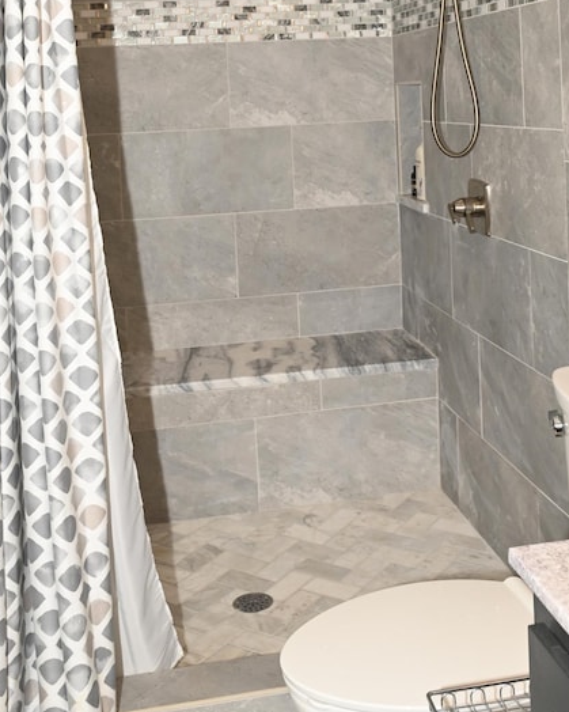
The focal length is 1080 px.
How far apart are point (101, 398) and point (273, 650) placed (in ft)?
2.92

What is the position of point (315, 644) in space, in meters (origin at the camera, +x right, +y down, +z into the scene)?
(0.06, 0.52, 1.97)

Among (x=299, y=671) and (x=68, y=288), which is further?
(x=68, y=288)

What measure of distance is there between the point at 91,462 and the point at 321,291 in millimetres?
2009

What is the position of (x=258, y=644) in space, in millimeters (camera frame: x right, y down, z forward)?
(-65, 741, 2812)

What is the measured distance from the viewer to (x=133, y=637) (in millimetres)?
2574

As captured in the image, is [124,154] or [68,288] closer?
[68,288]

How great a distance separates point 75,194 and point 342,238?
2037 millimetres

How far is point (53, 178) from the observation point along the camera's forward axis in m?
2.19

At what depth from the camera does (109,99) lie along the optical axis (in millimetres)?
3906

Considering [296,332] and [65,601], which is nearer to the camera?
[65,601]

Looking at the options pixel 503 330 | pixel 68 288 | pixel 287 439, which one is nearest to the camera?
pixel 68 288

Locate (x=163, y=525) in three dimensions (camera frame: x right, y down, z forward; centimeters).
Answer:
(-40, 56, 364)

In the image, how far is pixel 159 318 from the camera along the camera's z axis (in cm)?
406

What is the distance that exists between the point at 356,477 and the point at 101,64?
1.74 metres

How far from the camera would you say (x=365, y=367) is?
369 cm

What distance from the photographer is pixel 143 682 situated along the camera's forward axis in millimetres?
2553

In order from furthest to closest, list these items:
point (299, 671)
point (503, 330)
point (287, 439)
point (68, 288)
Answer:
point (287, 439), point (503, 330), point (68, 288), point (299, 671)

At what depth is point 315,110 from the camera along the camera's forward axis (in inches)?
158

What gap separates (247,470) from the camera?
3666mm

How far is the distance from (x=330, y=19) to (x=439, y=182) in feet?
2.85

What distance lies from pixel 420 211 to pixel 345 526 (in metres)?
1.13

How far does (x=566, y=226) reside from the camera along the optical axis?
2.48m
